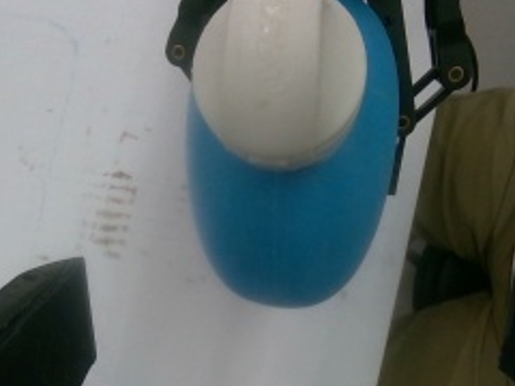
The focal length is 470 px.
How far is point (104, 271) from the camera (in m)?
0.390
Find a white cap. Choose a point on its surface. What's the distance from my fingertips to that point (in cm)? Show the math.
Where the fingertips would meet: pixel (289, 278), depth ≈ 11.4 cm
White cap: pixel (277, 63), depth ≈ 8.5 cm
Forward = object depth - fingertip depth = 8.5 - 11.4 = -2.9 cm
Right of the fingertips ≈ -0.4 cm
Down from the fingertips ≈ -4.1 cm
Total distance = sqrt(forward^2 + right^2 + down^2) = sqrt((-2.9)^2 + (-0.4)^2 + (-4.1)^2) = 5.0 cm
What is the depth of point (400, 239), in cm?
37.6
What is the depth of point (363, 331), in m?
0.375
